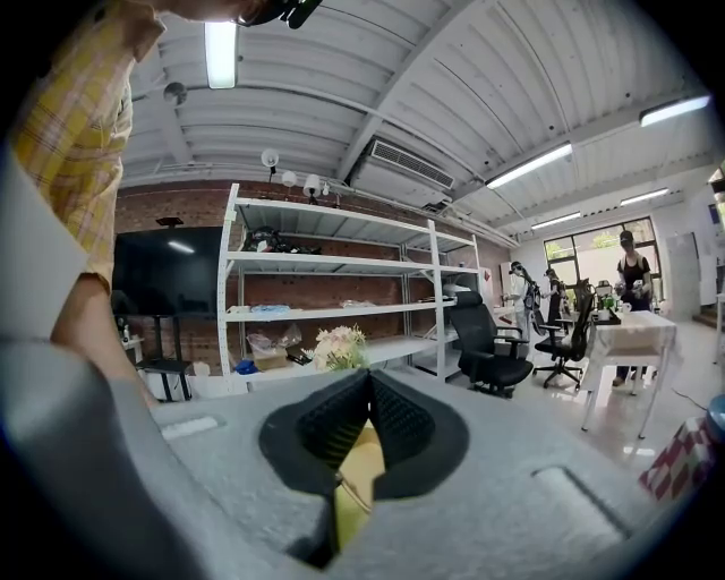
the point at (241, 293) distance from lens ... 1.6 m
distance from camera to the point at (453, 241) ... 2.3 m
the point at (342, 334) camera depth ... 0.4 m
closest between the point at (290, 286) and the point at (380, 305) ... the point at (290, 286)
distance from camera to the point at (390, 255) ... 2.5 m
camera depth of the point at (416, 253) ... 2.7 m
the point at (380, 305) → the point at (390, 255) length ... 0.8 m
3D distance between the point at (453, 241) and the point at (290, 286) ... 2.3 m
